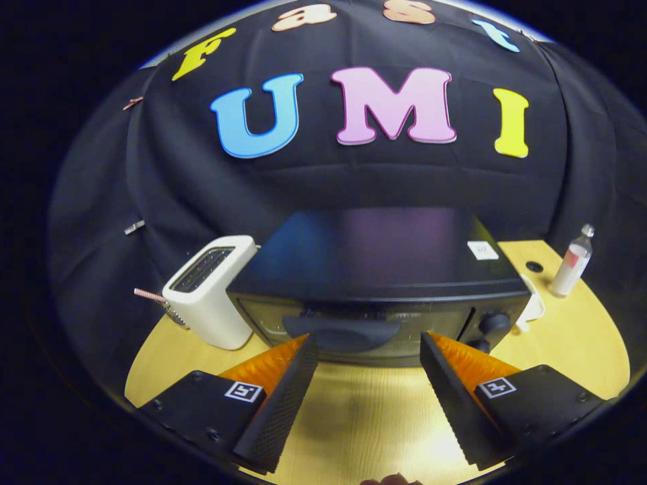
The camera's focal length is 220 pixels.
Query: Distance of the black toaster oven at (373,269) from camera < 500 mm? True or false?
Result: true
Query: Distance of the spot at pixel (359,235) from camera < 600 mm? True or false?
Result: true
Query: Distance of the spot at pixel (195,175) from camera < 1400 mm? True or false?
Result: true
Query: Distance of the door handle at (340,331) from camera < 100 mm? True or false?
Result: false
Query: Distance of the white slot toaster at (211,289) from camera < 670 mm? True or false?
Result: true
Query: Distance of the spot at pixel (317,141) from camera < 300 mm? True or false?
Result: false
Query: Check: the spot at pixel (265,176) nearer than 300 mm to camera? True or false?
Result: false
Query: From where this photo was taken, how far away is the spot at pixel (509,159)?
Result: approximately 493 mm
